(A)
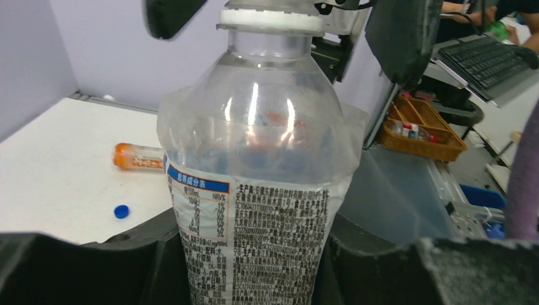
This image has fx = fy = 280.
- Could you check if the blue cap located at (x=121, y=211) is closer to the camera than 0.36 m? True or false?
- False
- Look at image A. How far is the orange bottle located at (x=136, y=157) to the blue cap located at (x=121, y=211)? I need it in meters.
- 0.144 m
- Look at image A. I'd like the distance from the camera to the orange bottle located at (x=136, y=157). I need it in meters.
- 0.690 m
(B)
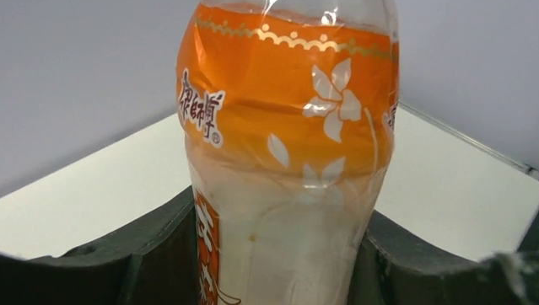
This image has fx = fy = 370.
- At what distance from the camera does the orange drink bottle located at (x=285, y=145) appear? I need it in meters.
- 0.070 m
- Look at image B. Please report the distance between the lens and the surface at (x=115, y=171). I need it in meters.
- 0.715 m
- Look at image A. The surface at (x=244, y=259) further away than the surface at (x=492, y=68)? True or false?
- False
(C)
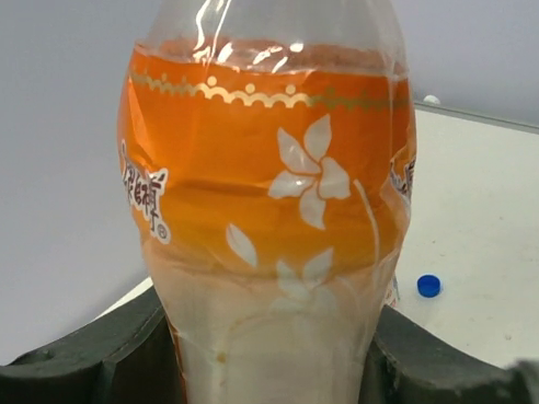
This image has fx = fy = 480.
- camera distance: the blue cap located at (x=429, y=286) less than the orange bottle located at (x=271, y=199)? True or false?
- False
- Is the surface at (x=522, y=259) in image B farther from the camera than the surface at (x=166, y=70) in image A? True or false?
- False
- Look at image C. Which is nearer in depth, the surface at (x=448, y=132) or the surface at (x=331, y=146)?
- The surface at (x=331, y=146)
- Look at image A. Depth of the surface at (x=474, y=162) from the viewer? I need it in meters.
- 2.316 m
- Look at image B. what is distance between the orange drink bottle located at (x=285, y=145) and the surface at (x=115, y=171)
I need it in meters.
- 0.712 m
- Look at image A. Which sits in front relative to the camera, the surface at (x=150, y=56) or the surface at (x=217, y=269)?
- The surface at (x=217, y=269)
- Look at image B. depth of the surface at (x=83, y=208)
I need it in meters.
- 0.652 m
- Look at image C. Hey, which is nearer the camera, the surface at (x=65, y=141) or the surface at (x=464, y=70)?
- The surface at (x=65, y=141)
